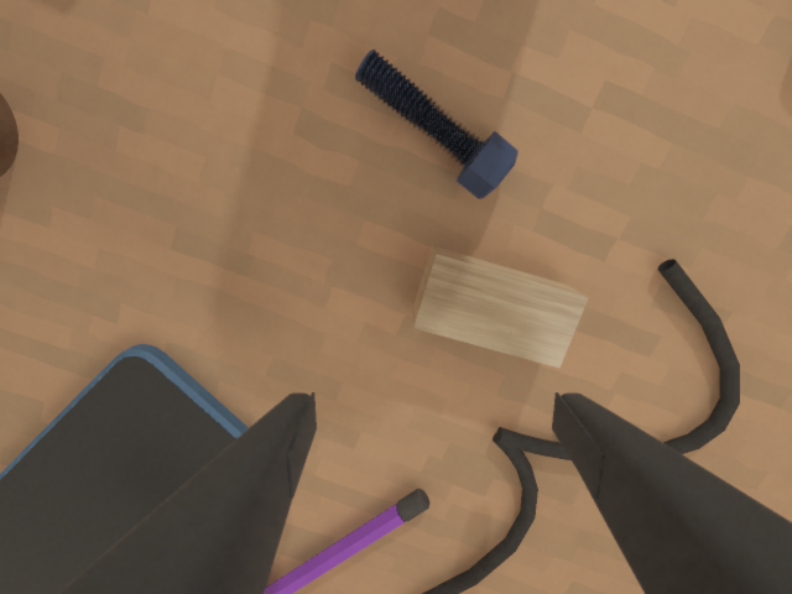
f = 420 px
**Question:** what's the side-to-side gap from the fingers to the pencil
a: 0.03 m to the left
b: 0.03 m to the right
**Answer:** a

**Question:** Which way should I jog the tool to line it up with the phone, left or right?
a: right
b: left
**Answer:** b

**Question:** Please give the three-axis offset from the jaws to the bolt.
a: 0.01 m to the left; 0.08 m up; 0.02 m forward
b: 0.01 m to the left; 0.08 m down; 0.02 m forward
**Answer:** a

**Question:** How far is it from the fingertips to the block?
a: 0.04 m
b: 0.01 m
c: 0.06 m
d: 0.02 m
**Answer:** a

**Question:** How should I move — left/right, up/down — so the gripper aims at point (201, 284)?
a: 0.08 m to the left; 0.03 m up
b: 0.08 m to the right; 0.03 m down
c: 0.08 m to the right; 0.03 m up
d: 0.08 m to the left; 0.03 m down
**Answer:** a

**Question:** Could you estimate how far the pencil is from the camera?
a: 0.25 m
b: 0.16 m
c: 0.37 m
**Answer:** b

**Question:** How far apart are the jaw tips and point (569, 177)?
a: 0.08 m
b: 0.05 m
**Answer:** a

